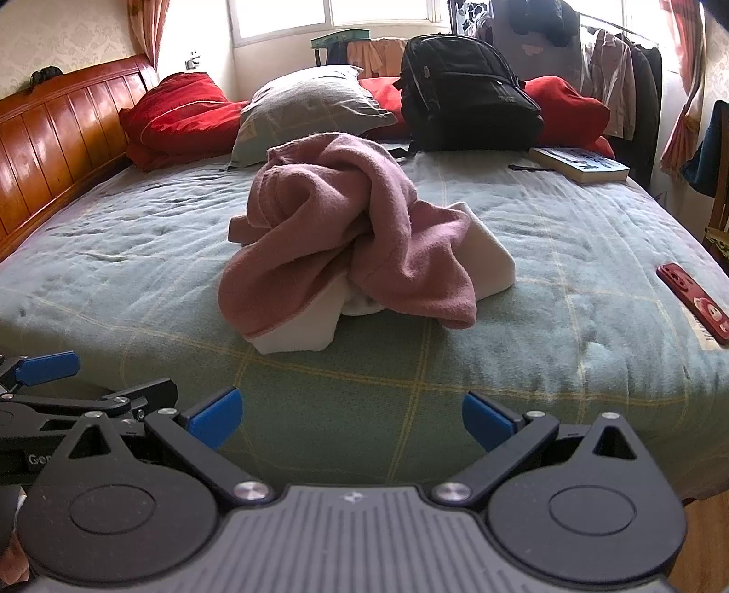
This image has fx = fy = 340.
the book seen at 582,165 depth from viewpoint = 67.8 centimeters
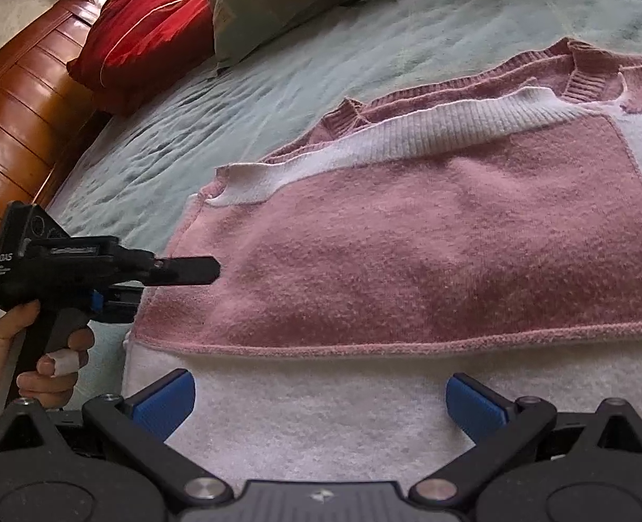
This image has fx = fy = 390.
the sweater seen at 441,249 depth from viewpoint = 17.5 centimeters
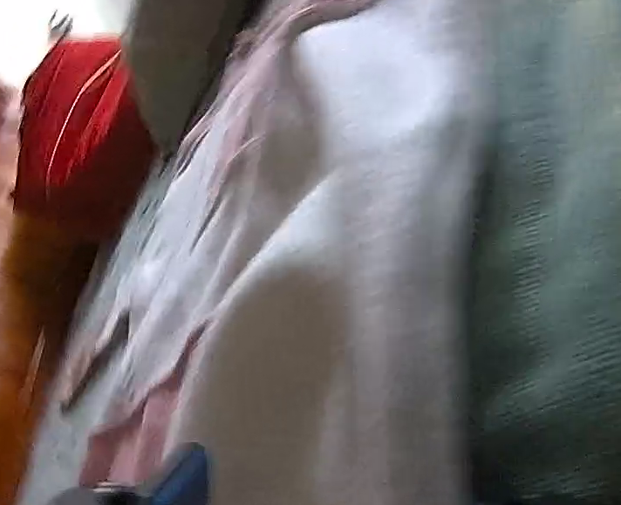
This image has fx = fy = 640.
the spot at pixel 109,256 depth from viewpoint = 122.1 centimeters
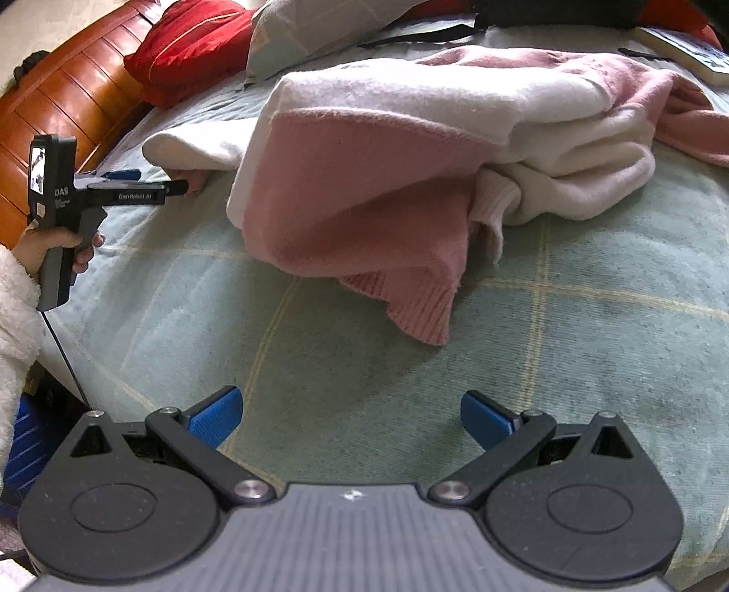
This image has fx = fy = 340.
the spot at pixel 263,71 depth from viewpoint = 56.2 centimeters
